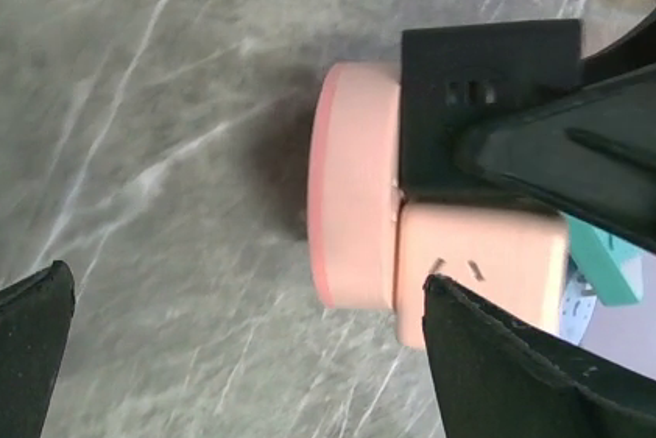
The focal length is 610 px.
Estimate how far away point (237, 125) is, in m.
0.249
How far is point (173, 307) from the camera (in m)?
0.256
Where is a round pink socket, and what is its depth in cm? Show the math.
Position in the image: (354, 197)
Edge pixels: (353, 64), (353, 307)
Size in pixels = 307 − 64 = 243 px
Real size ≈ 9.1 cm
Depth = focal length × real size ÷ size in pixels = 610 × 9.1 ÷ 243 = 22.8 cm
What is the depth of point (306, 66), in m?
0.266
